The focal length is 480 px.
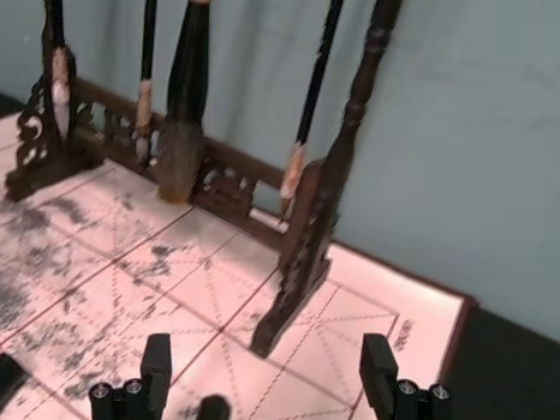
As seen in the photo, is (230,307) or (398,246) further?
(398,246)

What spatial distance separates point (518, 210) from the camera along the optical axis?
1.206ft

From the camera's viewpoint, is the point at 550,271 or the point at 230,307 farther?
the point at 550,271

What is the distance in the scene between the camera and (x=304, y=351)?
0.321 m

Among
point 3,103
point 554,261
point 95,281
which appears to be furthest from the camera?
point 3,103

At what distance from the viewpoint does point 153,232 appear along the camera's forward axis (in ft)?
1.274

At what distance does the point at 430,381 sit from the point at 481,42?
0.230 meters

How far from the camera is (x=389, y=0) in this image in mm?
224

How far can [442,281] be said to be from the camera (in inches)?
16.36

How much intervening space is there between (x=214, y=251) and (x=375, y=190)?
14.4cm

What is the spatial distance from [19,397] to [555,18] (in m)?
0.393

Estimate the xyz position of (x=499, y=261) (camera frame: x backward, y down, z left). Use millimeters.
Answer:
(-390, 41, -174)

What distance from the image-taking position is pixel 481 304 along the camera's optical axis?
41.2 centimetres

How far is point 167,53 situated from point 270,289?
9.41 inches

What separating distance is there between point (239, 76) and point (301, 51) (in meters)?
0.062

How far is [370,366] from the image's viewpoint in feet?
0.506

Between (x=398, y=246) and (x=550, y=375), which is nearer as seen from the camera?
(x=550, y=375)

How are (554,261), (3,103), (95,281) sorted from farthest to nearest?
(3,103)
(554,261)
(95,281)

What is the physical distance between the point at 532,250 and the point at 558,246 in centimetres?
1.7

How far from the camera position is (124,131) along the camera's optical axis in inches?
14.14

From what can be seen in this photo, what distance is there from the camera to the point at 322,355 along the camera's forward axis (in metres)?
0.321

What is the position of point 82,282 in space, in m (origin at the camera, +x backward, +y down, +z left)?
(-0.327, 0.052, 0.140)

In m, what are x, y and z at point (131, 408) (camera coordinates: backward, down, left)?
(-0.130, 0.055, 0.041)
